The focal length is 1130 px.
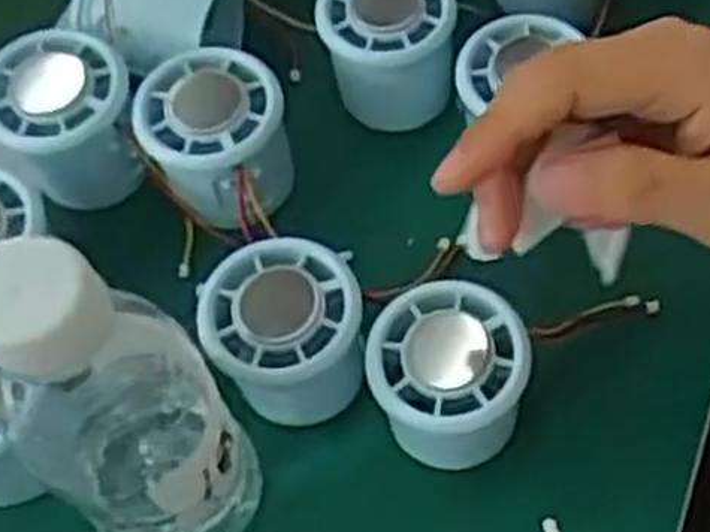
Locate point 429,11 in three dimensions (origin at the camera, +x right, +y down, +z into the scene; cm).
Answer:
(3.1, -10.6, 46.8)

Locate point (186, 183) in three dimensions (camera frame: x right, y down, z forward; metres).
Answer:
(-0.066, -0.033, 0.463)

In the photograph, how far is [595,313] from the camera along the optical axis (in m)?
0.438

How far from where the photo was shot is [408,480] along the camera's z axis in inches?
16.92

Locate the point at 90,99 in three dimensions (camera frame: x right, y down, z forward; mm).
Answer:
(-102, -65, 461)

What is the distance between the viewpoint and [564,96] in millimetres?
290

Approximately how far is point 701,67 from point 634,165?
0.033 metres

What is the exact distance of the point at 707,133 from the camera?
0.303 meters

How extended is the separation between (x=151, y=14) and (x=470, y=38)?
136 mm

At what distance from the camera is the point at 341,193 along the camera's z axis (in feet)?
1.642

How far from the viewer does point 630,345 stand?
17.62 inches

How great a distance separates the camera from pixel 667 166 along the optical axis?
0.299 meters

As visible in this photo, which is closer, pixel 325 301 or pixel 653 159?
pixel 653 159

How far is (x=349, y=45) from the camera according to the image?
1.523ft

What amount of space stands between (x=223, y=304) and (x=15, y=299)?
13.9 centimetres

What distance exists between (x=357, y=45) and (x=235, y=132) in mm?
62

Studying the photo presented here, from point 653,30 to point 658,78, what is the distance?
0.069ft

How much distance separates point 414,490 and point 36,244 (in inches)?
7.55

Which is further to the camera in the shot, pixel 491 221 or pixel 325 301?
pixel 325 301

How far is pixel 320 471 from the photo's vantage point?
0.428 m
